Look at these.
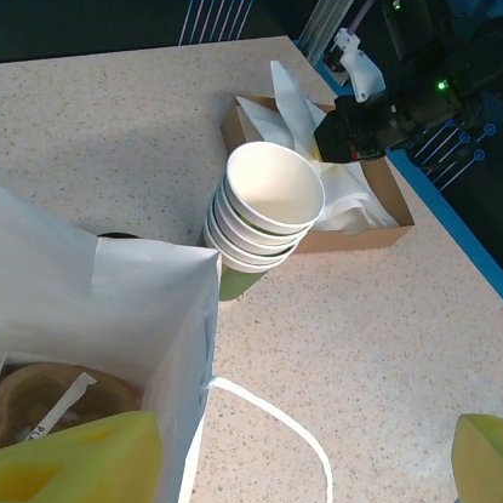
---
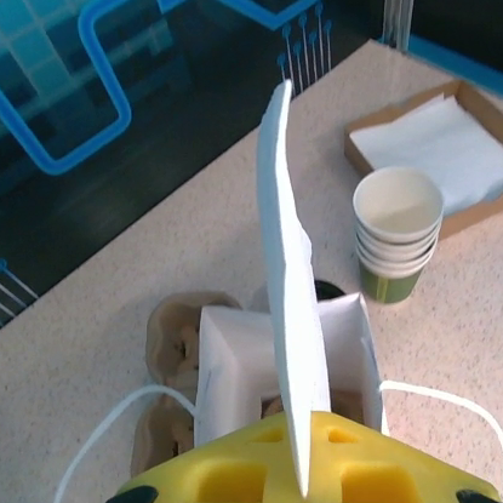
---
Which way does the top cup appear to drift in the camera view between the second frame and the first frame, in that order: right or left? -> left
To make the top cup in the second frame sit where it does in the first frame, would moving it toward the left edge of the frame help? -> yes
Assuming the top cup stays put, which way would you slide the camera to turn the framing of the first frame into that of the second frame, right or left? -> left
